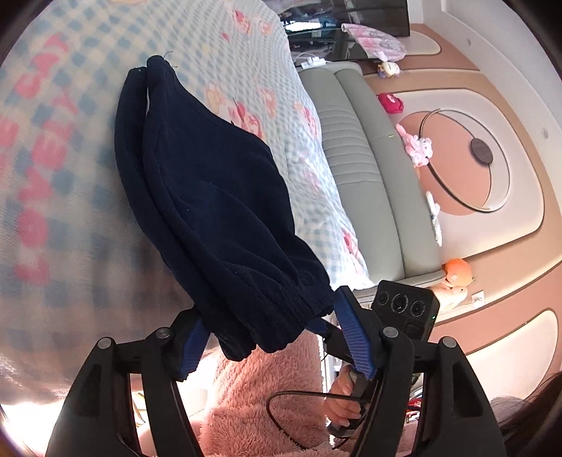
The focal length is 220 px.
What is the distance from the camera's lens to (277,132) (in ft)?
1.928

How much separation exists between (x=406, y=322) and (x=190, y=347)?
8.41 inches

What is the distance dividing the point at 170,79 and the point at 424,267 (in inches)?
42.21

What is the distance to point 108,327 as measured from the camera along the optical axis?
8.7cm

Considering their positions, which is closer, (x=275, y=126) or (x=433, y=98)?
(x=275, y=126)

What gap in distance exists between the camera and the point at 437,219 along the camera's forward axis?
852 millimetres

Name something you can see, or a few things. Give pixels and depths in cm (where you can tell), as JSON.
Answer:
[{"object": "grey padded bench", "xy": [351, 158], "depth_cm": 96.7}, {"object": "blue checked blanket", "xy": [70, 141]}]

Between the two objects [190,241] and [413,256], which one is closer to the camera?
[190,241]

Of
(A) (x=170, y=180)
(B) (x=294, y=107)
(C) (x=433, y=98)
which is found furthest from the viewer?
(C) (x=433, y=98)

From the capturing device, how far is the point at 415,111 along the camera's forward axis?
107.9 centimetres

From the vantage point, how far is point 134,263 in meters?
0.113

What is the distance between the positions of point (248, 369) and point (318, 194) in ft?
1.630

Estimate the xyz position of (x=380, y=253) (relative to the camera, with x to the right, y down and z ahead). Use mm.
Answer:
(454, 91, 859)

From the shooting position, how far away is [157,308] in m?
0.125

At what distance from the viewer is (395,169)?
94.4 cm

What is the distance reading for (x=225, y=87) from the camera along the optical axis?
0.295 m

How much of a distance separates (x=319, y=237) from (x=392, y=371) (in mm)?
444

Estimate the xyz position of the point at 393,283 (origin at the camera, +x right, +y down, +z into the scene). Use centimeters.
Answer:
(14.2, 6.1, 22.8)
